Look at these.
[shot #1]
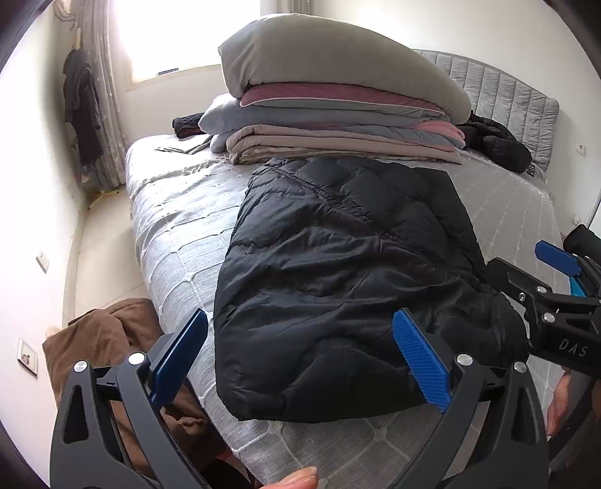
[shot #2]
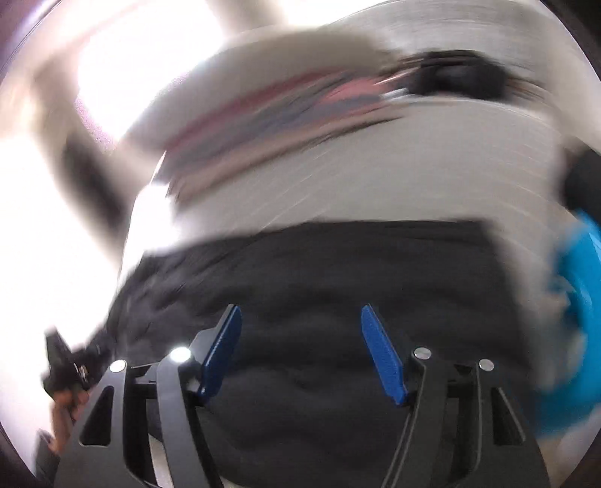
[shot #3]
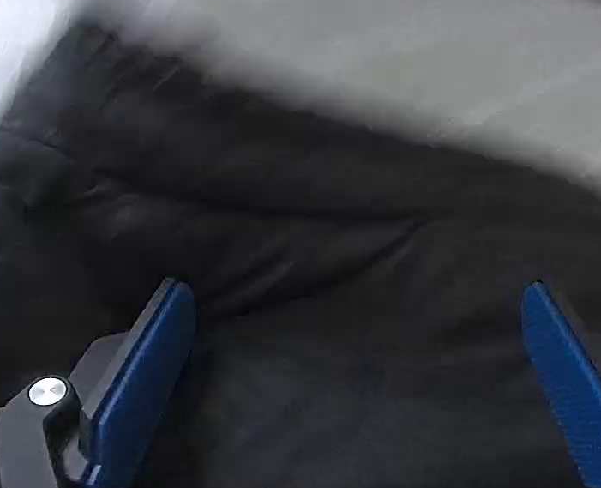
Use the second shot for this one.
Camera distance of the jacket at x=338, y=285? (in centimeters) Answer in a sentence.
I'd estimate 26.6 centimeters.
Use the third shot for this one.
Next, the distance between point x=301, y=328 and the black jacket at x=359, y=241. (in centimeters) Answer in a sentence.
I get 4.4 centimeters.
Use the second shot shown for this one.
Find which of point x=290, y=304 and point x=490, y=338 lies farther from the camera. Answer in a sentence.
The more distant is point x=290, y=304.
